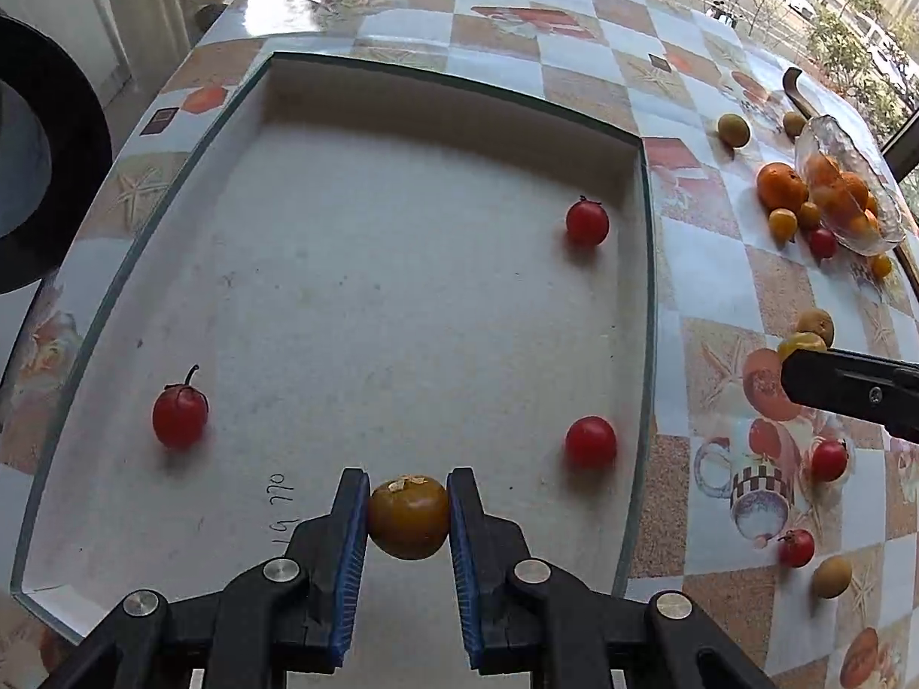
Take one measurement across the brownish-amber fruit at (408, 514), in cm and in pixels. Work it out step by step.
Physical span ≈ 2.2 cm
Edge pixels: (408, 475), (408, 560)
Apparent span = 560 - 475 = 85 px
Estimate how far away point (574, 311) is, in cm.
19.9
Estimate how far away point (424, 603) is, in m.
0.154
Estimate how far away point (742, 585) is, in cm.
16.1
